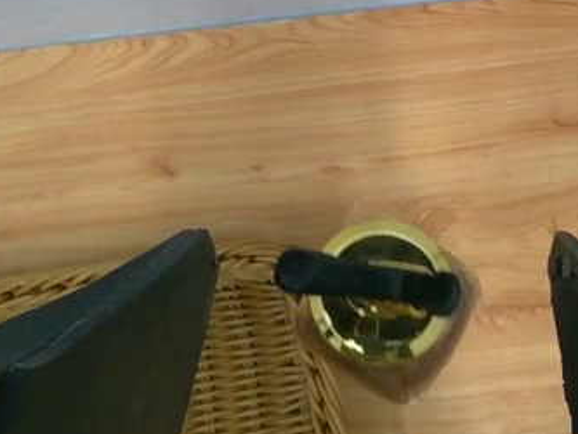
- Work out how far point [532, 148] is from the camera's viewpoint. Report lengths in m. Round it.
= 0.44
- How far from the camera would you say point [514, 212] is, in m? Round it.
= 0.43
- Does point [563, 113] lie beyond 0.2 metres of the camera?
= yes
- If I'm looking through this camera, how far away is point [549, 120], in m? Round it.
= 0.44
